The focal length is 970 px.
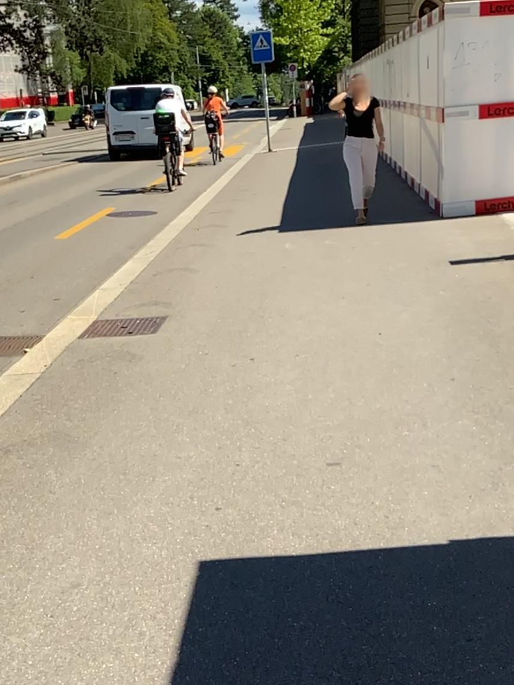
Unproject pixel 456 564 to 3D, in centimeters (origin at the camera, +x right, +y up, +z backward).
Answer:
(60, -67, -293)

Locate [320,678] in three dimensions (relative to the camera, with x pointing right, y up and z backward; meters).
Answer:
(0.16, -0.84, -2.43)

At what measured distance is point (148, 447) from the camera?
4.06 meters

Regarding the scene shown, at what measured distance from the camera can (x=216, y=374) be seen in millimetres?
4956

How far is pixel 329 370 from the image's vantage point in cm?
493

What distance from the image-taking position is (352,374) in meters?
4.84

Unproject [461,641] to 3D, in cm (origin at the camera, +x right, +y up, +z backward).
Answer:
(53, -78, -255)

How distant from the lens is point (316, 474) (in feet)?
12.1

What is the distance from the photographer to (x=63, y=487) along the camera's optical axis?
12.2ft

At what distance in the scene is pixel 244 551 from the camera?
3.11 meters

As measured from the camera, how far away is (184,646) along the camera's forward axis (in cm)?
259

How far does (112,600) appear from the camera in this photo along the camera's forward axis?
2854 mm
